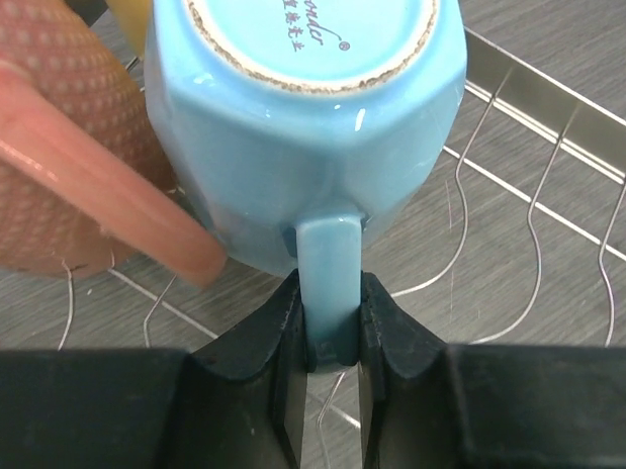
From the viewpoint of someone looking back toward the camera, is the pink mug @ (x=42, y=178) left of the light blue cup @ (x=304, y=74)?
Answer: No.
To tow the light blue cup @ (x=304, y=74) over to the pink mug @ (x=42, y=178), which way should the robot drag it, right or left?
Answer: Left.
